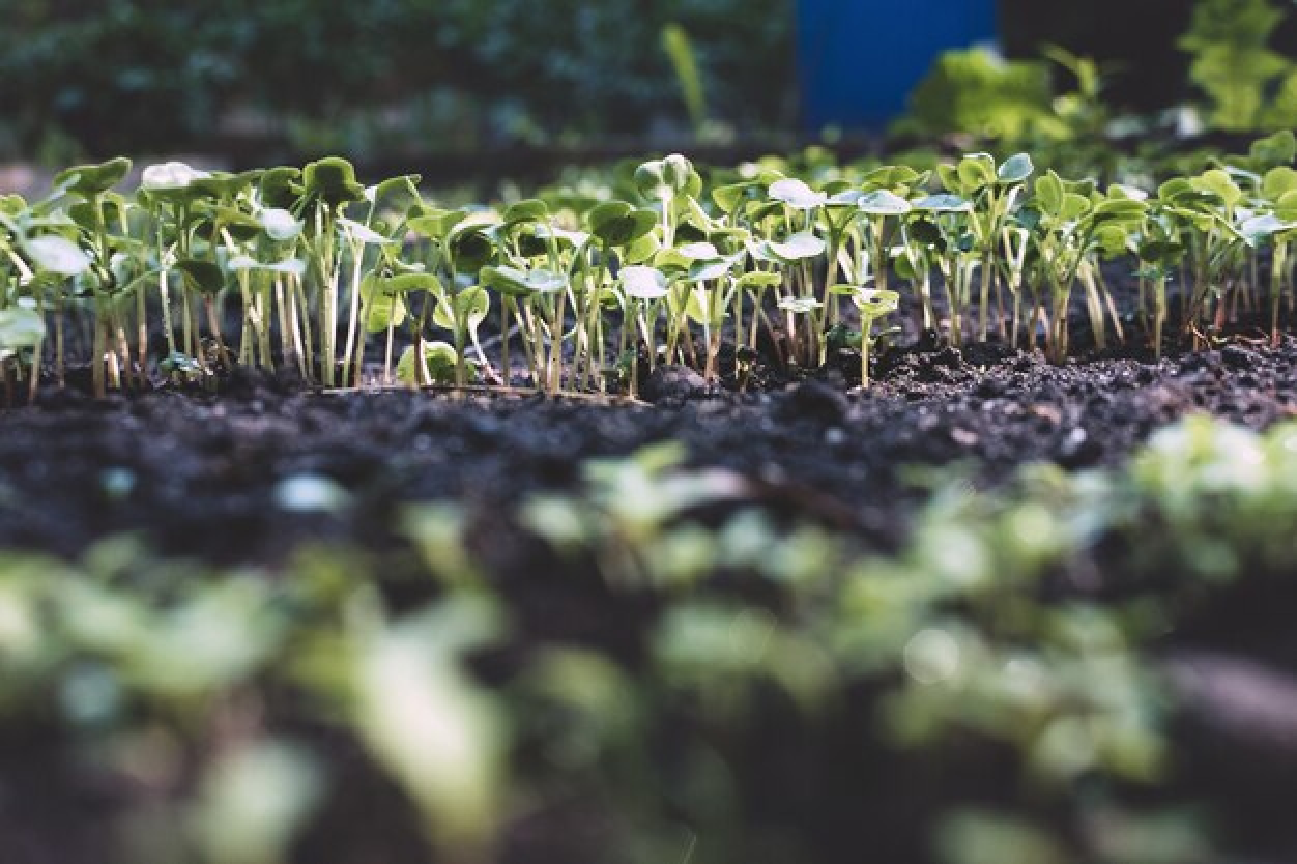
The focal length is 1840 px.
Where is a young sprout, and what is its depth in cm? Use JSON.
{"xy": [869, 315], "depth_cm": 57.3}
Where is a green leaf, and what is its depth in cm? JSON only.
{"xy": [523, 280], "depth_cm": 53.1}
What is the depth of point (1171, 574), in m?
0.392
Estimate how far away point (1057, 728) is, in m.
0.343
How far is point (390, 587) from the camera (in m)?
0.383
